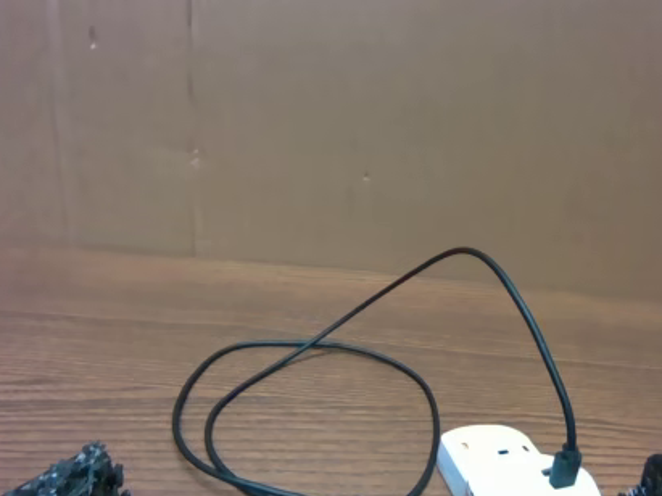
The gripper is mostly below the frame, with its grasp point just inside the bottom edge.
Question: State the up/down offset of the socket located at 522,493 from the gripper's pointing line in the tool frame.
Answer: 13.6 centimetres down

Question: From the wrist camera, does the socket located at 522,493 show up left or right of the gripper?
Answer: right

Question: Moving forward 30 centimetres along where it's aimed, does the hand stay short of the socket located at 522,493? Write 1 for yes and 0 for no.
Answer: 0

